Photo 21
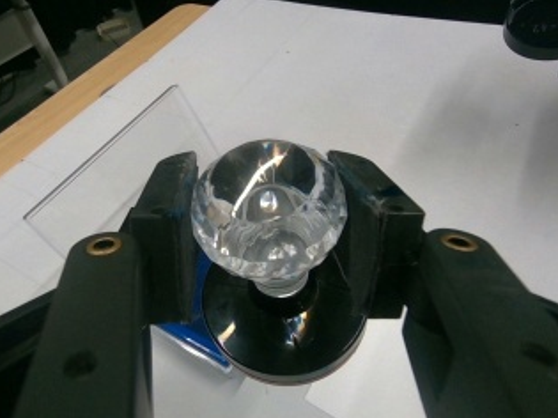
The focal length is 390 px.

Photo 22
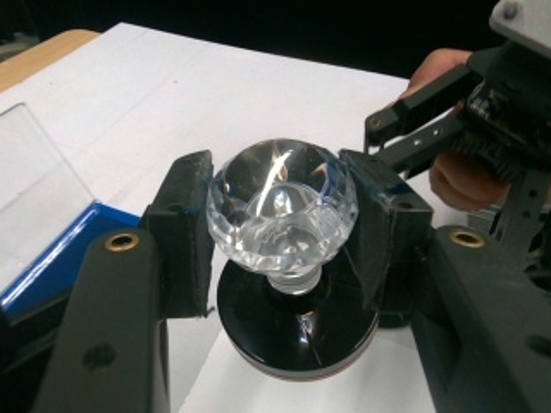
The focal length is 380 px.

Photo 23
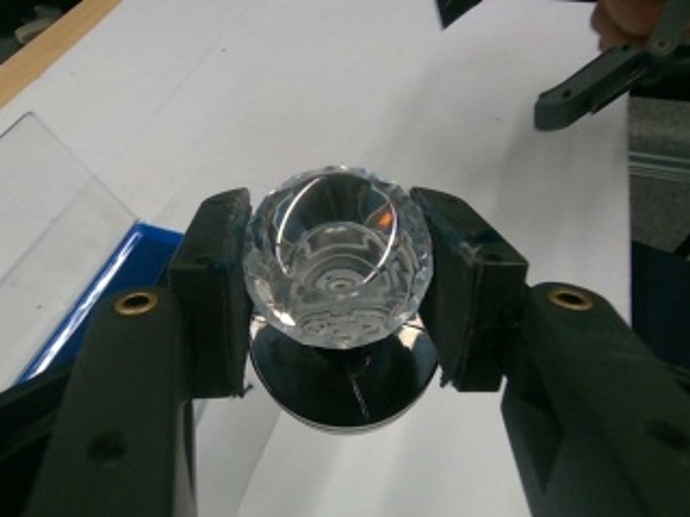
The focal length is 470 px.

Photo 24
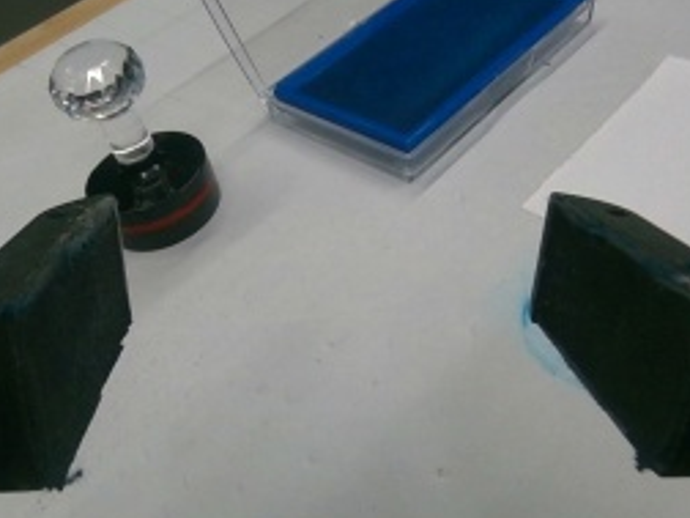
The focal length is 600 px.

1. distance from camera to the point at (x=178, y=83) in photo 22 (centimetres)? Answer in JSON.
{"result_cm": 44.3}
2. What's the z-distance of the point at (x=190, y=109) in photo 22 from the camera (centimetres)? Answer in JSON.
{"result_cm": 40.5}
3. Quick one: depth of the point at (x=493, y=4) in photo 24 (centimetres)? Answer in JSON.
{"result_cm": 29.6}
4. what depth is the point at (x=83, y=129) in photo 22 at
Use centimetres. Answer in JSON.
{"result_cm": 36.6}
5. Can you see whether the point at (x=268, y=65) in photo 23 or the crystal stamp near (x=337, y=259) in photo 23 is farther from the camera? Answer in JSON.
{"result": "point at (x=268, y=65) in photo 23"}
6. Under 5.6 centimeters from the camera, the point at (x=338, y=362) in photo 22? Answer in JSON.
{"result": false}
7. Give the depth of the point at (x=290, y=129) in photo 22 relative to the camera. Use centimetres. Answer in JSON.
{"result_cm": 39.2}
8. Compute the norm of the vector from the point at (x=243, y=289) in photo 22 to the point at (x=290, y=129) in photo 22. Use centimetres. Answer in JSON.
{"result_cm": 29.7}
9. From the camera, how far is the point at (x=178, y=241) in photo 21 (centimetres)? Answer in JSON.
{"result_cm": 7.9}
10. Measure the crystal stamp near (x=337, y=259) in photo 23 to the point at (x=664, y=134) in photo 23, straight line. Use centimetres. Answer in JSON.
{"result_cm": 152.3}
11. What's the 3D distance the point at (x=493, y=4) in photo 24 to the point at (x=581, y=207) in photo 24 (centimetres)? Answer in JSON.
{"result_cm": 22.4}
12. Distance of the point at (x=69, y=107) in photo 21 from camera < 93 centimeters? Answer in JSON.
{"result": true}
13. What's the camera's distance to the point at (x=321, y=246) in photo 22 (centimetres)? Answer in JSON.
{"result_cm": 8.6}
